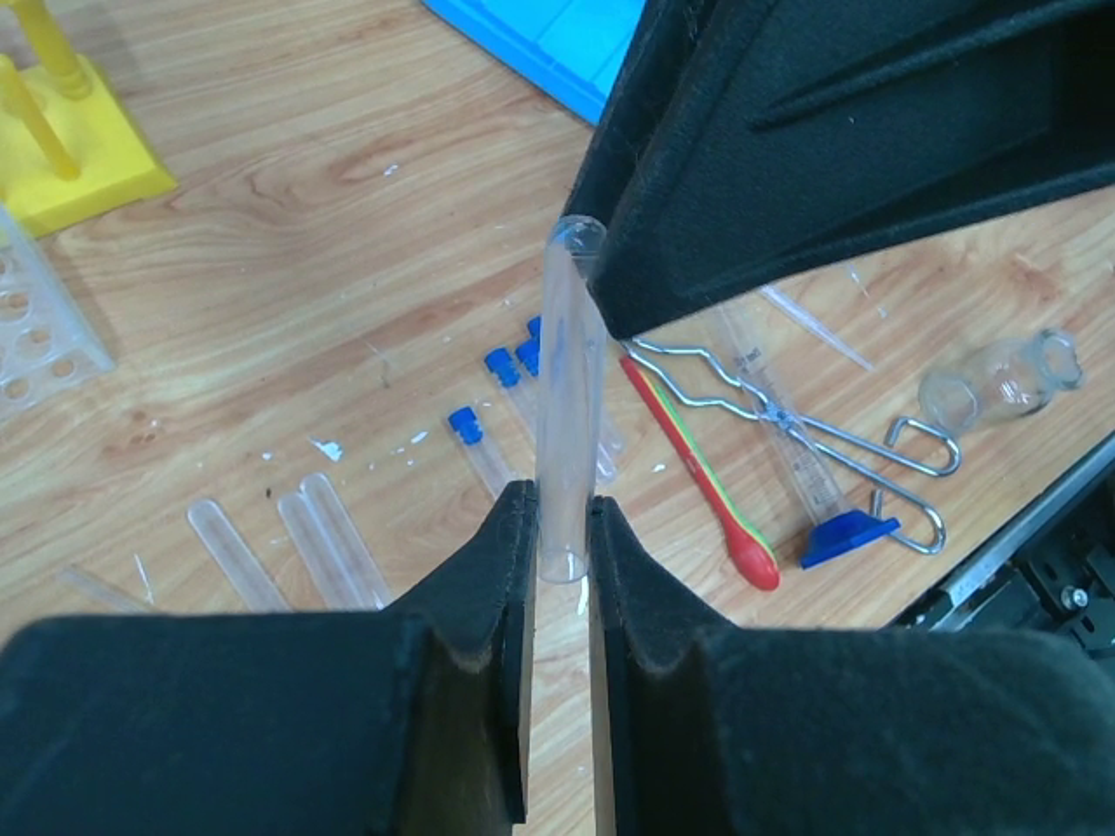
Input: position of the small flask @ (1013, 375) wrt camera, x right, y forward, z up, units millimetres?
Output: 241, 364, 26
Input: so where's the test tube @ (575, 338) relative to the camera? x, y, z please, in millimetres, axes x right, y forward, z up.
Output: 2, 137, 17
